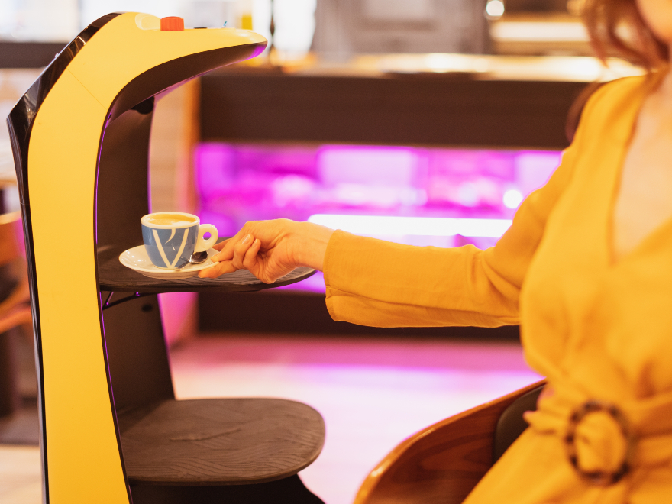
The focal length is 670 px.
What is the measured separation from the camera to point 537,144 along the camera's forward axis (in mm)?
2739

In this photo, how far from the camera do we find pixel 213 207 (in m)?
3.02

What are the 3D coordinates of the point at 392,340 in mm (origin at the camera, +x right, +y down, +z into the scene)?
(256, 397, 2991)

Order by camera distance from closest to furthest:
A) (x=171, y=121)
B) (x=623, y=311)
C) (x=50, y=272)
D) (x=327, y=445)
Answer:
1. (x=623, y=311)
2. (x=50, y=272)
3. (x=327, y=445)
4. (x=171, y=121)

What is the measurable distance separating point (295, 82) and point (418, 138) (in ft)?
1.85

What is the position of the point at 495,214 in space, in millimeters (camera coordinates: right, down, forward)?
(718, -171, 2988)

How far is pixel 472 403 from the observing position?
240 centimetres

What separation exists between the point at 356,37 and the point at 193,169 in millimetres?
2183

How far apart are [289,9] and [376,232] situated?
2307mm

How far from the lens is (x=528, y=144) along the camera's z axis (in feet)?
9.00

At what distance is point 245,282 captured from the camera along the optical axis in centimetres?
94

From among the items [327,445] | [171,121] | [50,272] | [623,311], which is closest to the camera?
[623,311]

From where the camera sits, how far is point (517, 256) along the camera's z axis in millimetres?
819

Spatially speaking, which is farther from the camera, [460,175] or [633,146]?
[460,175]

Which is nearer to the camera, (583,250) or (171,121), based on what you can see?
(583,250)

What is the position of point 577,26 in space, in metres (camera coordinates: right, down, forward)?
(1.60, -1.50, 4.38)

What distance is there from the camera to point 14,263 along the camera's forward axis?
191 cm

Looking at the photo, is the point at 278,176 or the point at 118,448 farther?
the point at 278,176

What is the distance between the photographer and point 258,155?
314 cm

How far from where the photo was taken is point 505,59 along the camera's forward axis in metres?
3.27

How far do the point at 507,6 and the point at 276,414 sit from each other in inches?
156

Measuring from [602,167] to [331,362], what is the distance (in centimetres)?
217

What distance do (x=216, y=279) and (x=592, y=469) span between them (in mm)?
552
